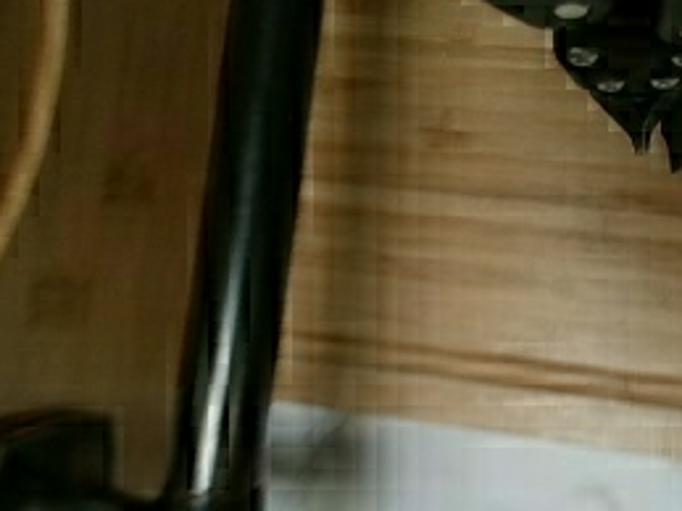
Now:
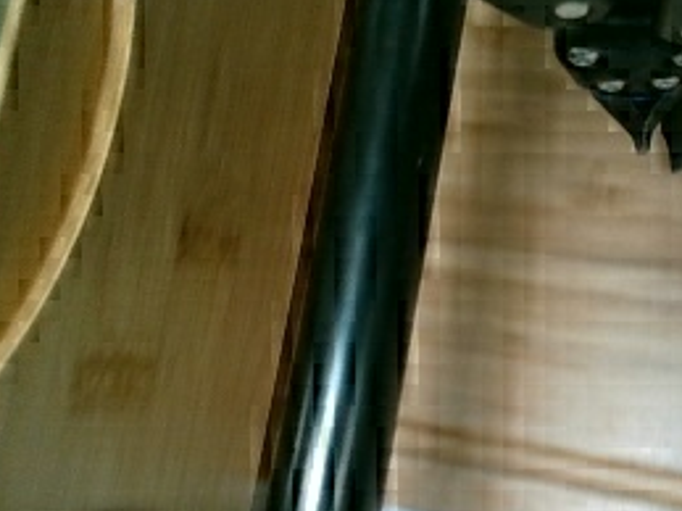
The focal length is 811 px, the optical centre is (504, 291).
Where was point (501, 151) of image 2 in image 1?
[369, 102]
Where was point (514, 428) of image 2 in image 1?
[391, 332]
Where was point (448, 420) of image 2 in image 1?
[332, 327]
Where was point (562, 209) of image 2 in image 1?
[416, 150]
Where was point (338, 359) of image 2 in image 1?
[241, 276]
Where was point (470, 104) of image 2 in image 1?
[341, 62]
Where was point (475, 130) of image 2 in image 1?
[346, 85]
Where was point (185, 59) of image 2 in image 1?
[99, 35]
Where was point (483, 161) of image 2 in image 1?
[358, 114]
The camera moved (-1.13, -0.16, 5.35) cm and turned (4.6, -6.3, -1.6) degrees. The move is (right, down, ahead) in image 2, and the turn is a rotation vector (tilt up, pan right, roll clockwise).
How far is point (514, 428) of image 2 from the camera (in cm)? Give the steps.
Match in image 1: (391, 332)
Lens distortion: small
With the camera's turn undone = (391, 332) rotated by (-4.6, 6.3, 1.6) degrees = (478, 395)
Parallax in x = 478 - 514 = -36 px
Pixels from centre = 478 - 504 = -26 px
Depth = (focal length * move right - pixels from centre * move ahead) / parallax = (811 * (-1.13) - (-26) * 5.35) / (-36) = (-916.43 - (-139.1)) / (-36) = -777.33 / (-36) = 21.6 cm
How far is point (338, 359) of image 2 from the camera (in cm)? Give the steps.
Match in image 1: (241, 276)
Lens distortion: small
With the camera's turn undone = (241, 276) rotated by (-4.6, 6.3, 1.6) degrees = (336, 335)
Parallax in y = 335 - 359 = -24 px
Pixels from centre = 335 - 291 = 44 px
Depth = (focal length * move down - pixels from centre * move ahead) / parallax = (811 * (-0.16) - 44 * 5.35) / (-24) = (-129.76 - 235.4) / (-24) = -365.16 / (-24) = 15.2 cm
